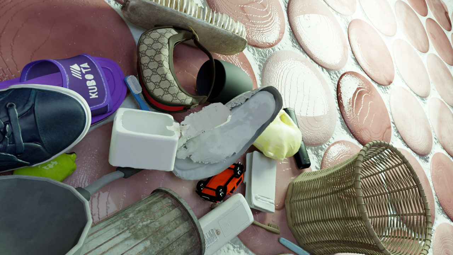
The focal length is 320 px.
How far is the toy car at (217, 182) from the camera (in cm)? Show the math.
Edge pixels: (195, 192), (244, 167)
Actual size parallel to the image plane ≈ 9.9 cm
Size in pixels = sqrt((244 - 195)^2 + (192 - 167)^2) = 55 px
Distance = focal length * actual size / size in pixels = 320 * 9.9 / 55 = 57.6 cm
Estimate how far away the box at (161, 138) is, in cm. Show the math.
Edge pixels: (112, 125), (229, 120)
Actual size parallel to the image plane ≈ 18.2 cm
Size in pixels = sqrt((229 - 112)^2 + (125 - 120)^2) = 117 px
Distance = focal length * actual size / size in pixels = 320 * 18.2 / 117 = 49.8 cm
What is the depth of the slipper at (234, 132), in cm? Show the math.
Edge pixels: (181, 179), (276, 89)
Actual size parallel to the image plane ≈ 24.0 cm
Size in pixels = sqrt((276 - 181)^2 + (179 - 89)^2) = 131 px
Distance = focal length * actual size / size in pixels = 320 * 24.0 / 131 = 58.6 cm
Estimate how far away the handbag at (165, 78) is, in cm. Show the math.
Edge pixels: (175, 26), (175, 112)
Actual size parallel to the image plane ≈ 15.8 cm
Size in pixels = 112 - 26 = 86 px
Distance = focal length * actual size / size in pixels = 320 * 15.8 / 86 = 58.8 cm
